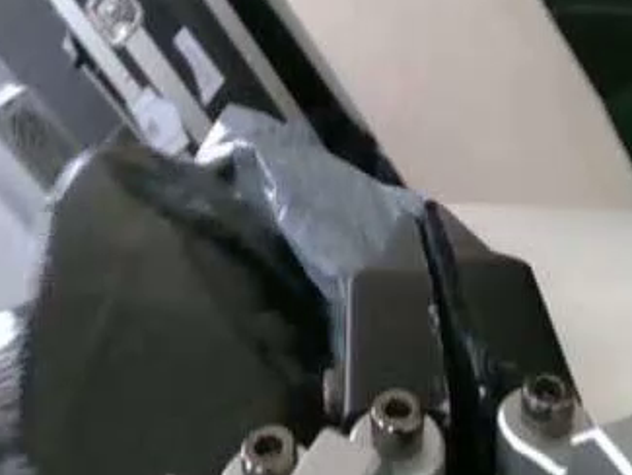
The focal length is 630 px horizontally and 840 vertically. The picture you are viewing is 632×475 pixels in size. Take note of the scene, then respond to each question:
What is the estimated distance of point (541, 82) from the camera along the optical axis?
1.770 ft

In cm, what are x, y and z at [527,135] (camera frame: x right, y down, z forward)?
(20.5, -7.4, 59.8)

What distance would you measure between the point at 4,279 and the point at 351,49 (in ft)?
3.762

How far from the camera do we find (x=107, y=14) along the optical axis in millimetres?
1123

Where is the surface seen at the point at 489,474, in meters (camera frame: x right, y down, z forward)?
(0.027, 0.027, 0.096)

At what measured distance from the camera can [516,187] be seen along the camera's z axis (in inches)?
26.10

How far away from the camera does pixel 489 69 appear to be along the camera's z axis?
580 millimetres

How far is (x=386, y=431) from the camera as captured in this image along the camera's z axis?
0.088m

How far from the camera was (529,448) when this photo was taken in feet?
0.284

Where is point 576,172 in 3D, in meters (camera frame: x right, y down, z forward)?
(0.244, -0.046, 0.577)

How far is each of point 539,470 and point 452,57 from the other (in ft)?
1.835

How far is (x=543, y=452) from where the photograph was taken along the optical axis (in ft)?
0.283

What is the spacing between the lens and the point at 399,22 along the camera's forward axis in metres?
0.644

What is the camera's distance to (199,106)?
119.7 cm
